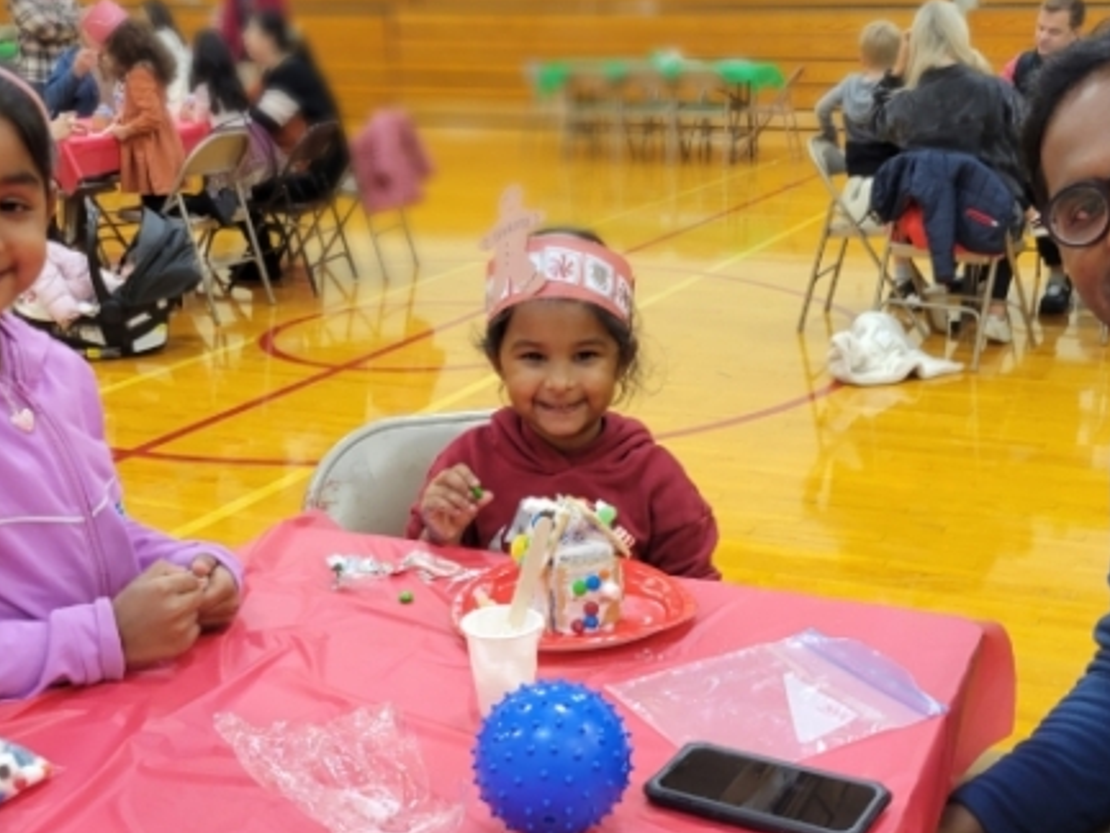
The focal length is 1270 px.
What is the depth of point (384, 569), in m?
1.654
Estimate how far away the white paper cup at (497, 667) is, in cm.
128.5
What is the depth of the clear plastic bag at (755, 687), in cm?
131.5
